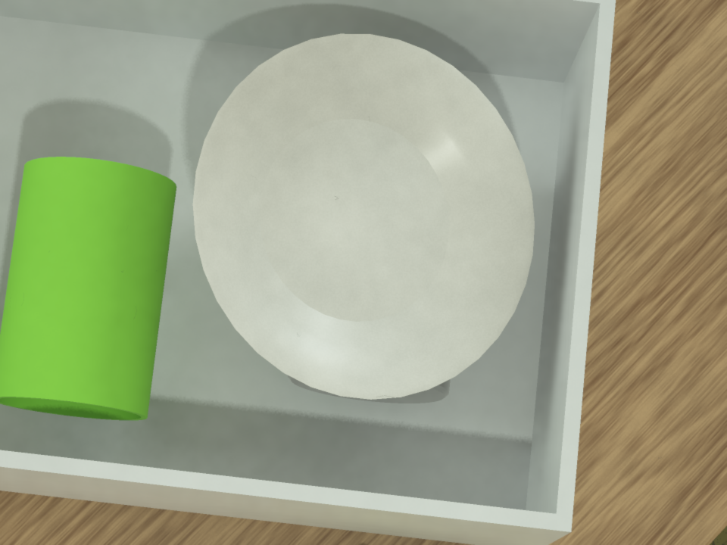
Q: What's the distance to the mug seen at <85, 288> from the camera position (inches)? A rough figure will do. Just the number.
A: 33
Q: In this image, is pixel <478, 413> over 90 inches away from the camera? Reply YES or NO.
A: NO
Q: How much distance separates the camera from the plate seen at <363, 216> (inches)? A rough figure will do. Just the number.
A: 34
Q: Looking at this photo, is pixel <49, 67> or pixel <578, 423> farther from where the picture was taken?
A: pixel <49, 67>
